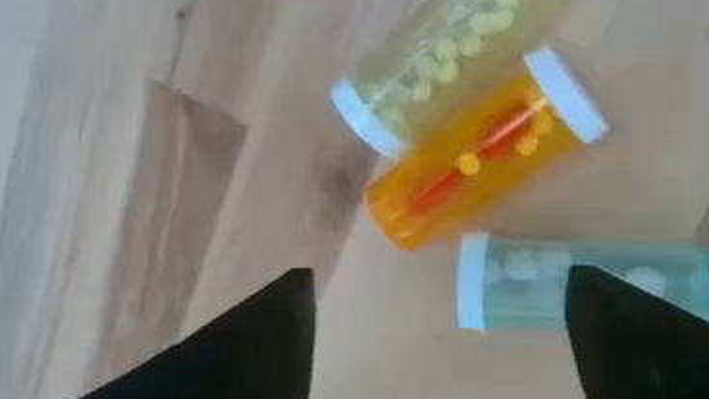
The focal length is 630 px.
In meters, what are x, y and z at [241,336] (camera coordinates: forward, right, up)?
(0.079, -0.014, -0.017)

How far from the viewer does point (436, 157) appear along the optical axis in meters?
0.168

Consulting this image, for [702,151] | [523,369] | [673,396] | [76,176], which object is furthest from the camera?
[76,176]

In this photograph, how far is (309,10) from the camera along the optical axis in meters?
0.187

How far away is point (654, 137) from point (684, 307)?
0.044m

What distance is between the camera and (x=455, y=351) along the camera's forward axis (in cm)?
18.9

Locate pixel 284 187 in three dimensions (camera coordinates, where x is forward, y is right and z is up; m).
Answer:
(0.200, -0.022, 0.004)

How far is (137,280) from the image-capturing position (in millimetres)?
227

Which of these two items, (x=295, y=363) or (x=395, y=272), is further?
(x=395, y=272)

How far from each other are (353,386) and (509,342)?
2.11 inches

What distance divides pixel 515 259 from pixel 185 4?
0.426 feet

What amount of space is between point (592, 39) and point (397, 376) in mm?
116

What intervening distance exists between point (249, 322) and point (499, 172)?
0.102m

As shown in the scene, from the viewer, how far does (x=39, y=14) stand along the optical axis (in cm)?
22.3

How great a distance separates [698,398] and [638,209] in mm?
106

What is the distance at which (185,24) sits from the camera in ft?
0.666

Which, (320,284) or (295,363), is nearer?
(295,363)

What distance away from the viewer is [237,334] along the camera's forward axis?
7.9 cm

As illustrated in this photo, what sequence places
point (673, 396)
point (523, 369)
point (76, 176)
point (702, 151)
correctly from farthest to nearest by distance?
point (76, 176)
point (523, 369)
point (702, 151)
point (673, 396)

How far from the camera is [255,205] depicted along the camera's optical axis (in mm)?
205

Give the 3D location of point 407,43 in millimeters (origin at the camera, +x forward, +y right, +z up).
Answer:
(172, 15, 44)

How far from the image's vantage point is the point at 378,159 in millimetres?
188

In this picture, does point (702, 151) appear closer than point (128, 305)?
Yes
